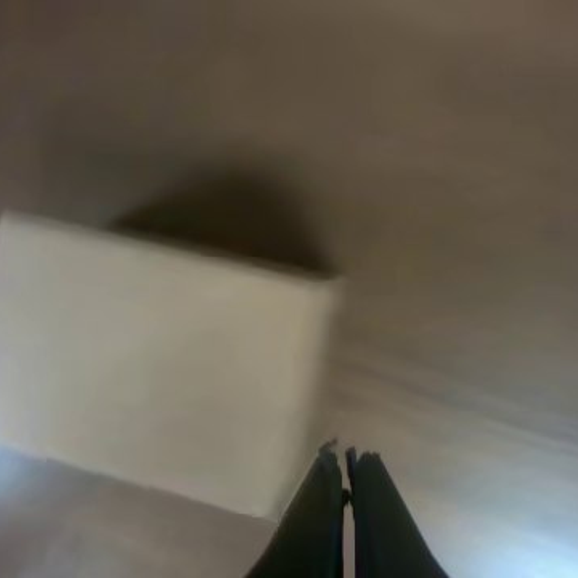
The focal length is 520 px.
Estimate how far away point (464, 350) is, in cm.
37.2
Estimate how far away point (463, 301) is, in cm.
37.1
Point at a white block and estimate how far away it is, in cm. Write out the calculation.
Position in the image: (146, 371)
Edge pixels: (127, 479), (177, 249)
Size in the image = √((177 - 127)² + (479 - 249)²) = 235 px
Real size ≈ 13.4 cm
Depth = focal length · real size / size in the image = 520 · 13.4 / 235 = 29.7 cm
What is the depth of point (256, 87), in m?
0.382
